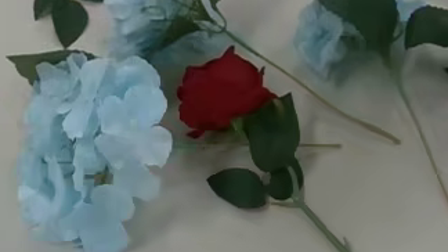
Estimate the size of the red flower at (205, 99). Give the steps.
Real size ≈ 8.0 cm
Edges: (179, 117), (254, 67)
Size in the image = √((254 − 179)² + (117 − 67)²) = 90 px
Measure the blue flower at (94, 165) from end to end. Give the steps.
Real size ≈ 14.8 cm
Edges: (84, 248), (107, 60)
Size in the image = √((107 − 84)² + (248 − 60)²) = 189 px
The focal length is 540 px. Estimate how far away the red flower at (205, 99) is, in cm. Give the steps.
Depth = focal length × real size ÷ size in the image = 540 × 8.0 ÷ 90 = 48.0 cm
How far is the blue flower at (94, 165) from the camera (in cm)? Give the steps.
Depth = focal length × real size ÷ size in the image = 540 × 14.8 ÷ 189 = 42.3 cm
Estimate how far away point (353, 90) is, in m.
0.549
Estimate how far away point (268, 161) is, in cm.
46.4
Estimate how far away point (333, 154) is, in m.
0.503
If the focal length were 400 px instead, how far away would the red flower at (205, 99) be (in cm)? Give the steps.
Depth = focal length × real size ÷ size in the image = 400 × 8.0 ÷ 90 = 35.6 cm
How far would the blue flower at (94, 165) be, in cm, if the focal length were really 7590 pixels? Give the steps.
Depth = focal length × real size ÷ size in the image = 7590 × 14.8 ÷ 189 = 594.3 cm
